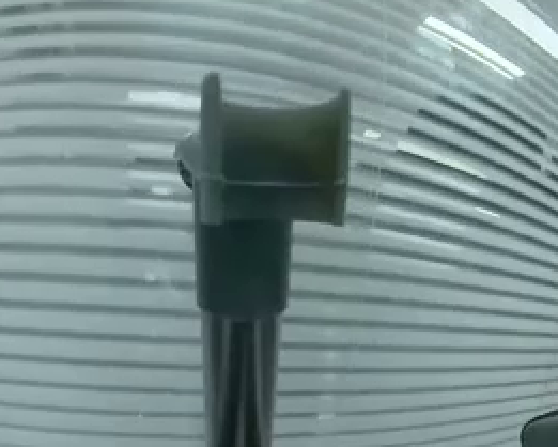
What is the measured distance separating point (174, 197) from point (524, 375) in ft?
1.607

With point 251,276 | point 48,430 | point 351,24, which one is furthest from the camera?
point 351,24

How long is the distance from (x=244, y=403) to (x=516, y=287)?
0.413 m

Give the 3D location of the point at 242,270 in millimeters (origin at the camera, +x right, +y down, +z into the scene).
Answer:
(-8, 11, 73)

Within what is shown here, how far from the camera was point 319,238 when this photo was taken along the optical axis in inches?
10.46

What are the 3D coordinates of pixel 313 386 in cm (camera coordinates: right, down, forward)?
(3.4, 14.3, 26.3)

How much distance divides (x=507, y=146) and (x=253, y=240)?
38.2 cm

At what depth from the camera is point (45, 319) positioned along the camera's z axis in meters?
0.201

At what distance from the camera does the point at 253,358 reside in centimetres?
7.4

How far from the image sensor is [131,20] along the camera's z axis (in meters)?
0.227

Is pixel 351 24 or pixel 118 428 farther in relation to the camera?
pixel 351 24

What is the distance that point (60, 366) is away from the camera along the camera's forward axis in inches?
7.88

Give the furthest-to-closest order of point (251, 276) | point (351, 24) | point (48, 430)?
point (351, 24) → point (48, 430) → point (251, 276)

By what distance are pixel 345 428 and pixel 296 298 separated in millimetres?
146

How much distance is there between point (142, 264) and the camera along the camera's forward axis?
227 millimetres

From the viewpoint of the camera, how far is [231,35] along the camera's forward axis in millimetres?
245

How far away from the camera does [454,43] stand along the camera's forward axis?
0.313 meters

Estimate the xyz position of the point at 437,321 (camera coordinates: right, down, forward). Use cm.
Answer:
(16.6, 9.4, 31.0)

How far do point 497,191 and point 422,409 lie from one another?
25.2cm

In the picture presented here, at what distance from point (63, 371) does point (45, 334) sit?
0.107ft

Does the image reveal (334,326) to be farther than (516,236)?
No

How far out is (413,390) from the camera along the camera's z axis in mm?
299

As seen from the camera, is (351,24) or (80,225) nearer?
(80,225)
